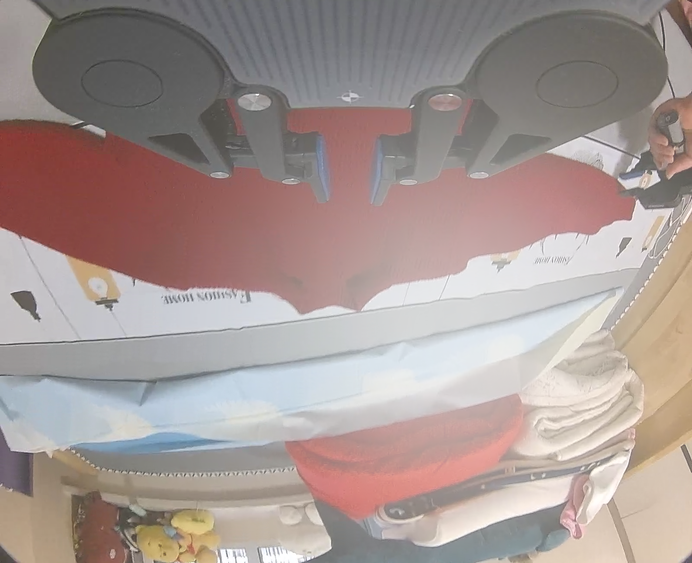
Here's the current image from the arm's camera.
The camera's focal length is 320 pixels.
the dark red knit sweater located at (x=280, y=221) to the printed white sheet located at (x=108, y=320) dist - 325 mm
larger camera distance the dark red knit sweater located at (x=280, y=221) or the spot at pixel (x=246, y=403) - the spot at pixel (x=246, y=403)
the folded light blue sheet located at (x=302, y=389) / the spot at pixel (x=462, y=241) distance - 412 mm
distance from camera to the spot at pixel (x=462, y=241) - 427 mm
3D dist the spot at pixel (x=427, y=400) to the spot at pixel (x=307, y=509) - 694 mm
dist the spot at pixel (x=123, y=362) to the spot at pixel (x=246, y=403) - 257 mm
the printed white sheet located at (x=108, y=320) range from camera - 390 mm
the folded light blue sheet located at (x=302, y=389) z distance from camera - 605 mm
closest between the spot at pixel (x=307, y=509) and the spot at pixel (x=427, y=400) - the spot at pixel (x=427, y=400)
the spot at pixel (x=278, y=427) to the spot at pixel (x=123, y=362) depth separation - 193 mm
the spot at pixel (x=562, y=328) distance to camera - 732 mm
